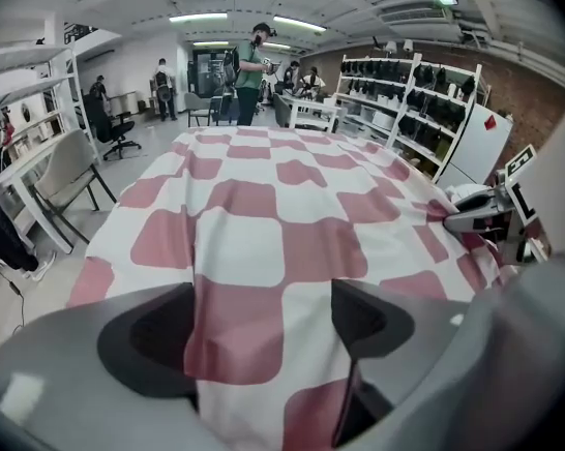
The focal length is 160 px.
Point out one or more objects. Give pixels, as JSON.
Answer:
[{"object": "standing person", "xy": [248, 76]}, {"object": "cloth", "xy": [248, 215]}]

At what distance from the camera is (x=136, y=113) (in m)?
3.06

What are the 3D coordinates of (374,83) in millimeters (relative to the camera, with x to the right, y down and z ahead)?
(1847, -2608, 2042)

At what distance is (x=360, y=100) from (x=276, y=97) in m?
2.30

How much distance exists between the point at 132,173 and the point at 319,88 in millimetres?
4333

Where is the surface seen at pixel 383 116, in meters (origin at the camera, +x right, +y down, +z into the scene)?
(1.870, -1.873, 2.152)

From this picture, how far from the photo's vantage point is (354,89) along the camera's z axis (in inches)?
97.86

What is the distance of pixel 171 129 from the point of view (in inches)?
97.73

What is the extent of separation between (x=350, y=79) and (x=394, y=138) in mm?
1852

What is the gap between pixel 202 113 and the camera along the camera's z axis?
2069 mm

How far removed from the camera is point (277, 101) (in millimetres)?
1474

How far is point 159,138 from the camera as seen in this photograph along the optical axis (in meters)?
2.13

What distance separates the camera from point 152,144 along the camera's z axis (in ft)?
6.33

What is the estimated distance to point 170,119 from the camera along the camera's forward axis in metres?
3.08
